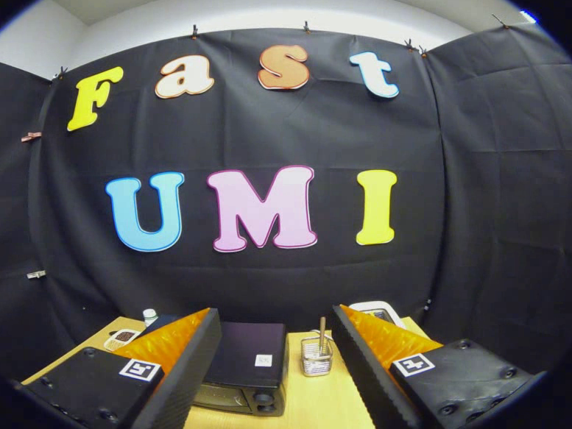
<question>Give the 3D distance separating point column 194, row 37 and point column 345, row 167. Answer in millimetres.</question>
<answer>985 mm</answer>
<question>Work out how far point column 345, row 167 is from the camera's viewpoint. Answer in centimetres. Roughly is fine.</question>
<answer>86 cm</answer>
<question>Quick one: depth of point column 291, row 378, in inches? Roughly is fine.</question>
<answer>19 in</answer>
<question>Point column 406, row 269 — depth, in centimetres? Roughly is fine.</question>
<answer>92 cm</answer>
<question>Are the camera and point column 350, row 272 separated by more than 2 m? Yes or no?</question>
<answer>no</answer>
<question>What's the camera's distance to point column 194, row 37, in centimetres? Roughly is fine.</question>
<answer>76 cm</answer>
